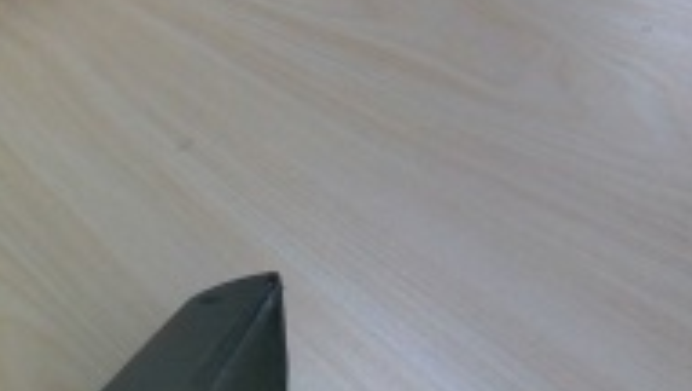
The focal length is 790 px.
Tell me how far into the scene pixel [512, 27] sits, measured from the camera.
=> Approx. 0.280 m.
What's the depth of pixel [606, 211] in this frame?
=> Approx. 0.205 m.
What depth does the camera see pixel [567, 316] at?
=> Approx. 0.186 m.
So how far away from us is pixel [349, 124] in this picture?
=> Approx. 0.269 m.
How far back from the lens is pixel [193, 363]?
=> Approx. 0.081 m.
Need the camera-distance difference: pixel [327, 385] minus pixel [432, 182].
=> Approx. -0.041 m.
